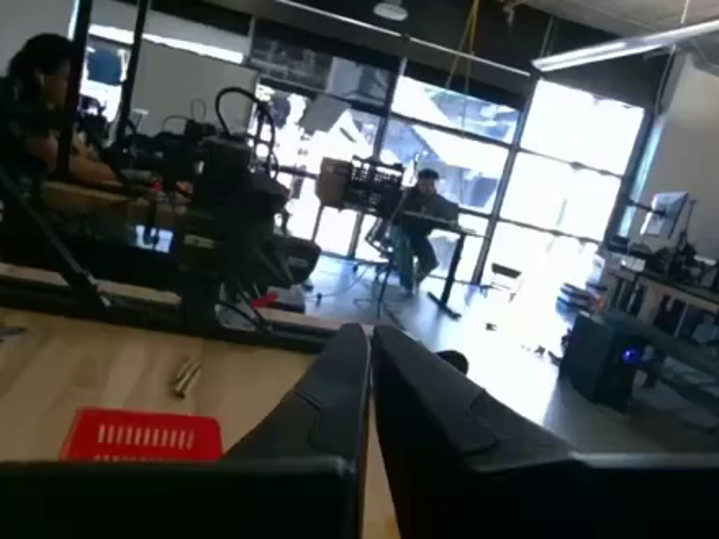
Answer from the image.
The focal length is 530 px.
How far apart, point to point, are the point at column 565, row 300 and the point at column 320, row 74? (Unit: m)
Estimated: 2.783 metres.
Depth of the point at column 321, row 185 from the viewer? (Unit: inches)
I'd estimate 152.4 inches.
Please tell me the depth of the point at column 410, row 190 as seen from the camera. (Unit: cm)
About 399.6 centimetres from the camera.
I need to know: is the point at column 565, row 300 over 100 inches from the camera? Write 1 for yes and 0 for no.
1
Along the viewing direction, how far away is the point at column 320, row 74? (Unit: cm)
413.0 centimetres or so.
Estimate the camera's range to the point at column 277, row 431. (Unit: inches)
The point at column 277, row 431 sits about 2.5 inches away.
